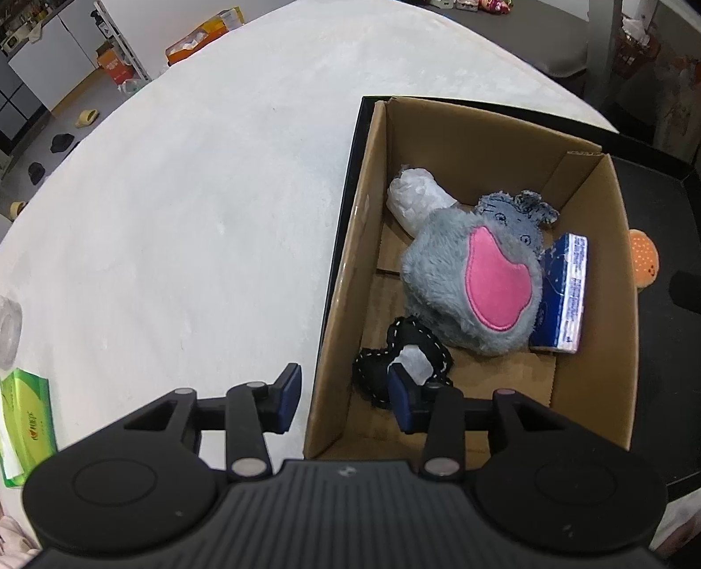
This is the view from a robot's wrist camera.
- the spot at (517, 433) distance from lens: 67 mm.
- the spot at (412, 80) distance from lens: 330 mm.
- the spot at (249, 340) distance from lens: 244 mm.
